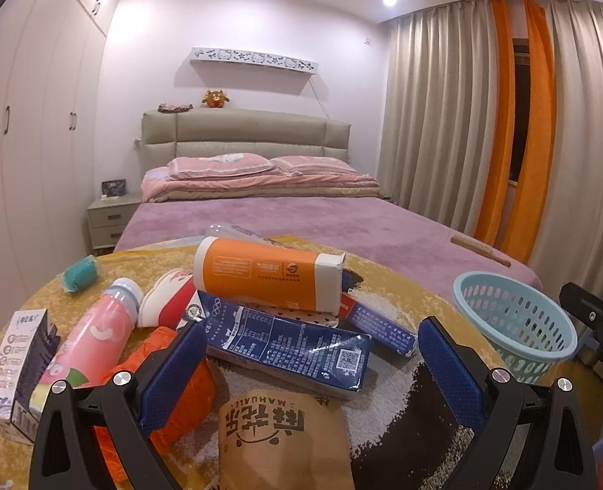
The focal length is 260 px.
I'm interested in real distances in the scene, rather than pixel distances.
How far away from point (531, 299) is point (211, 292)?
579 mm

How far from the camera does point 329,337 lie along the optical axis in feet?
0.51

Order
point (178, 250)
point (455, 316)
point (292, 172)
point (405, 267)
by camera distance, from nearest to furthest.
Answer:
point (455, 316) < point (178, 250) < point (405, 267) < point (292, 172)

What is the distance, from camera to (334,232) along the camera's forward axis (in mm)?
1114

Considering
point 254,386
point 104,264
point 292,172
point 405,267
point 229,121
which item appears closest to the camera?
point 254,386

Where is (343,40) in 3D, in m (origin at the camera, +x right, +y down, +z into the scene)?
(0.416, -2.171, 2.134)

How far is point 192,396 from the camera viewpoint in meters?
0.13

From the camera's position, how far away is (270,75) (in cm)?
204.7

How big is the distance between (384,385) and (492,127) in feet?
6.92

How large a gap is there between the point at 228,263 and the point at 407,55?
9.622ft

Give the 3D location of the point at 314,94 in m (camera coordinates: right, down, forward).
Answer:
(0.116, -1.478, 2.288)

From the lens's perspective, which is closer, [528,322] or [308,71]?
[528,322]

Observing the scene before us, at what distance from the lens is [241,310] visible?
172 mm

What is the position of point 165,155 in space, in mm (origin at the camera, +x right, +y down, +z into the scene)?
(-1062, -699, 1773)

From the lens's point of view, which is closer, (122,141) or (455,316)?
(455,316)

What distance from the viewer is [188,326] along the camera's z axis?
0.320 feet

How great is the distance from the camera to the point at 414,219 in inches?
58.65

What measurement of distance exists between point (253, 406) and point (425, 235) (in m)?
1.27

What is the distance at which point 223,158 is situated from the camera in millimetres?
1654

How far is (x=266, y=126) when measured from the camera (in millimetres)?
2061

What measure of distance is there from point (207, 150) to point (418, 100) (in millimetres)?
1952

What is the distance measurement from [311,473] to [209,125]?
219.7 cm

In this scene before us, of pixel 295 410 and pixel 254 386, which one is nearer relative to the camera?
pixel 295 410
